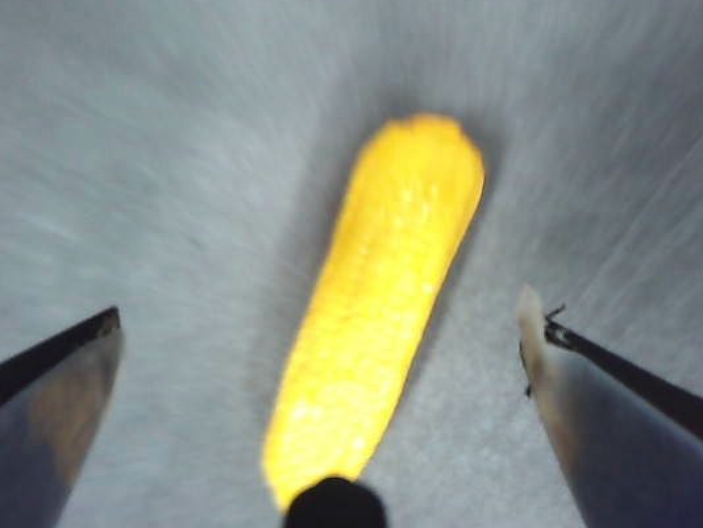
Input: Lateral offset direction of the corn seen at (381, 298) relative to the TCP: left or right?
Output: right
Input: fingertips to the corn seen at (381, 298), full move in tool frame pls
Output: right: 0.7 inches, down: 0.9 inches, forward: 2.1 inches
